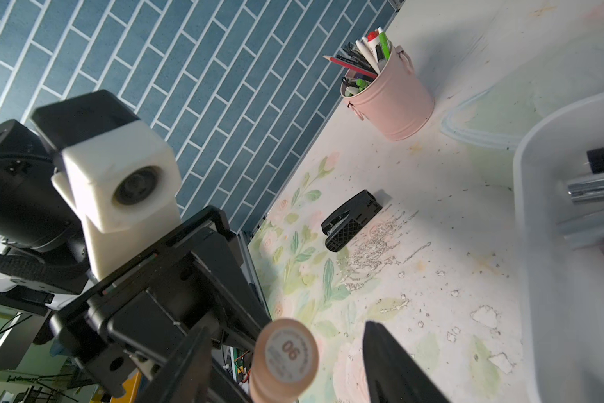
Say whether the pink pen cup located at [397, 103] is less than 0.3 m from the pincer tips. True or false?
False.
